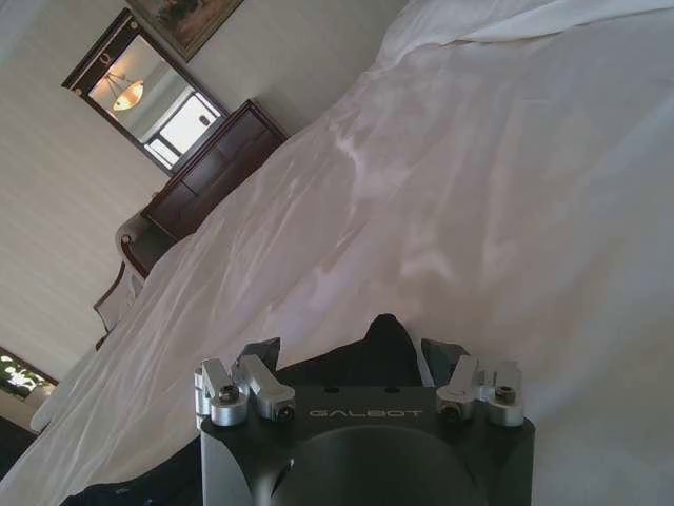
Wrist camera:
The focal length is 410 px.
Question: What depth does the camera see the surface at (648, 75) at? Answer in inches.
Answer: Roughly 9.0 inches from the viewpoint.

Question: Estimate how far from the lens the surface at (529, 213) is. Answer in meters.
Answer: Depth: 0.230 meters.

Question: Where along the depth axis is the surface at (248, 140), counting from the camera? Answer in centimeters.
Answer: That's 289.5 centimeters.

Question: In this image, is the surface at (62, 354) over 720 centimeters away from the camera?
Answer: nope

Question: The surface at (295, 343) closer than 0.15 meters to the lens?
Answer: nope

